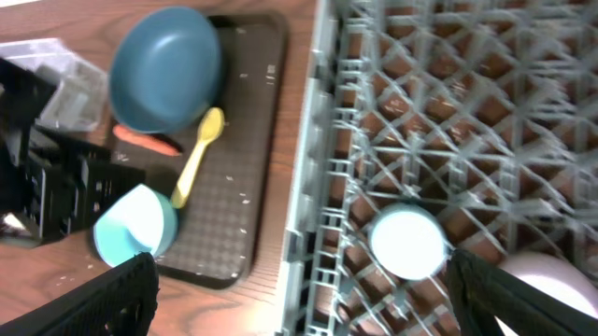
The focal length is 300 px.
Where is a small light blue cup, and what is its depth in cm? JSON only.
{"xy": [135, 228], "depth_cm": 46.5}
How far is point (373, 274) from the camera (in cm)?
36.0
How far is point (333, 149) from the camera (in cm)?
38.6
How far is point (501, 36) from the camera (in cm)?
34.6
